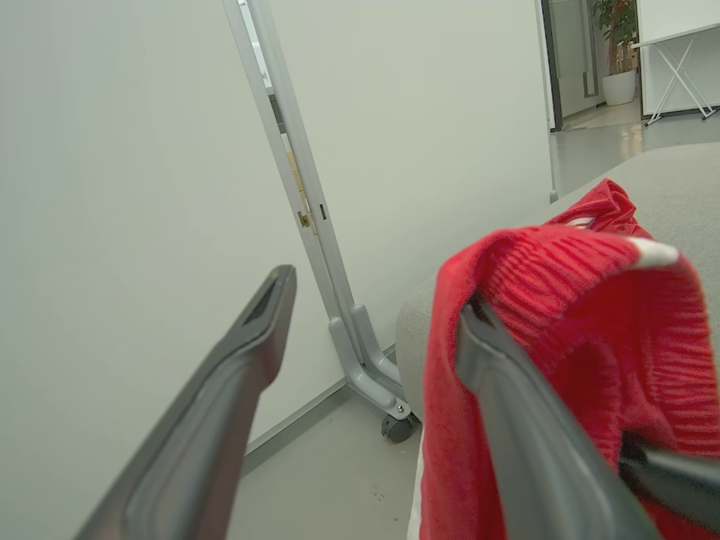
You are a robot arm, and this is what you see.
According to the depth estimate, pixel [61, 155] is 534mm from the camera.
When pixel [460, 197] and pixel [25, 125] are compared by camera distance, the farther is pixel [460, 197].
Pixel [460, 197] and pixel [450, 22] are 461mm apart.
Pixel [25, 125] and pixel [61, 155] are 57mm apart.
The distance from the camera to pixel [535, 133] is 1231mm.
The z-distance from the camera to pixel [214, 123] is 655mm.
